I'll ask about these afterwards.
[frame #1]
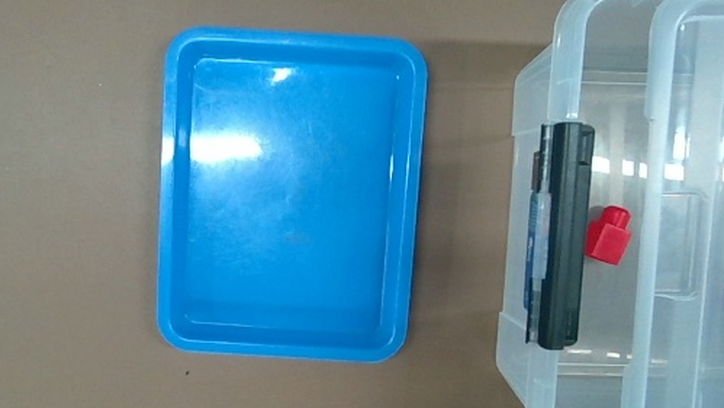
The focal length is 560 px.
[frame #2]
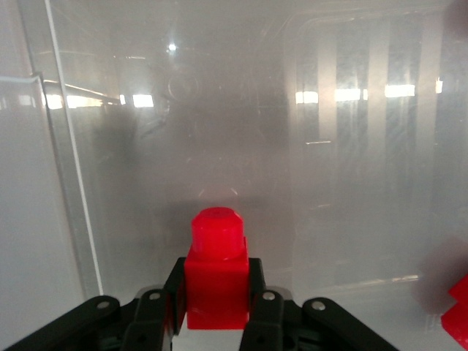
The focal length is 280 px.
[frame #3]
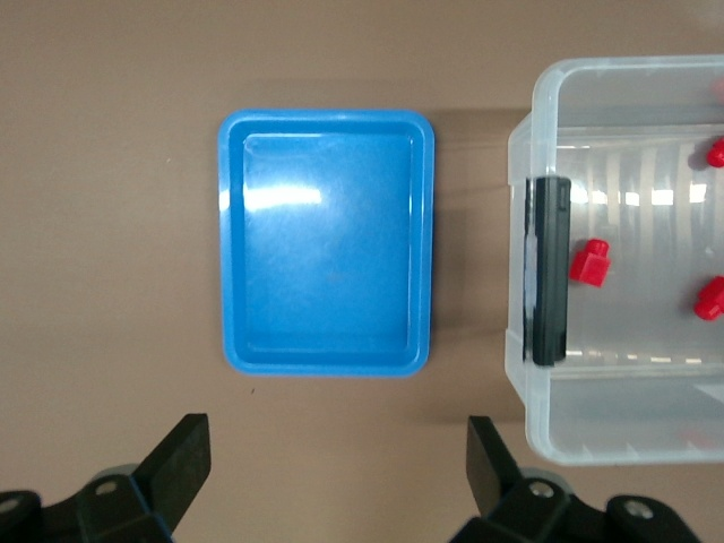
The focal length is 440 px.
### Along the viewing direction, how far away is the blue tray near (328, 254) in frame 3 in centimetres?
57.5 cm

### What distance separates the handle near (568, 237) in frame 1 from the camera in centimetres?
43.1 cm

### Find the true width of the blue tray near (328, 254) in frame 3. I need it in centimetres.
26.6 cm

